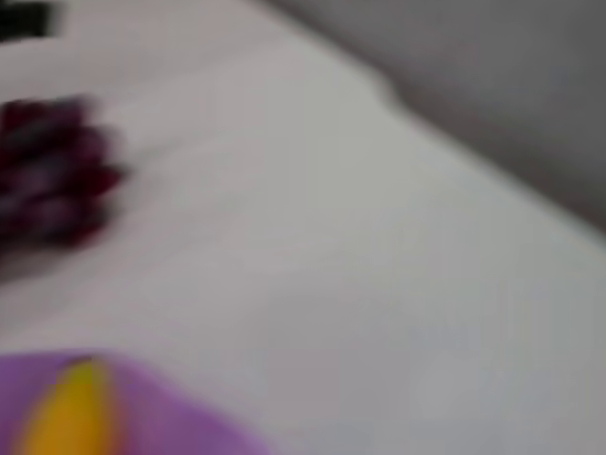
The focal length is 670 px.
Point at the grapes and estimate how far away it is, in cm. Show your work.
Pixel: (46, 175)
Edges: (54, 99), (54, 244)
Span in the image = 244 - 99 = 145 px
Actual span: about 8.5 cm
Distance from the camera = focal length * actual span / span in the image = 670 * 8.5 / 145 = 39.3 cm
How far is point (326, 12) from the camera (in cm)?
64.5
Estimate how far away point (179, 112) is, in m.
0.525
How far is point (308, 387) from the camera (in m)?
0.337
